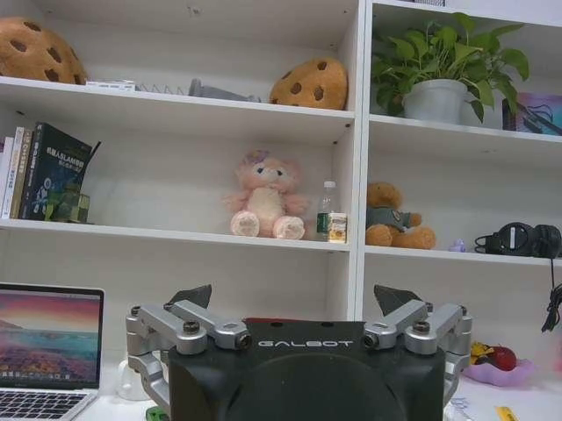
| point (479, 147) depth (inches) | 40 |
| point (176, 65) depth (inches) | 44 |
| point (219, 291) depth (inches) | 41 |
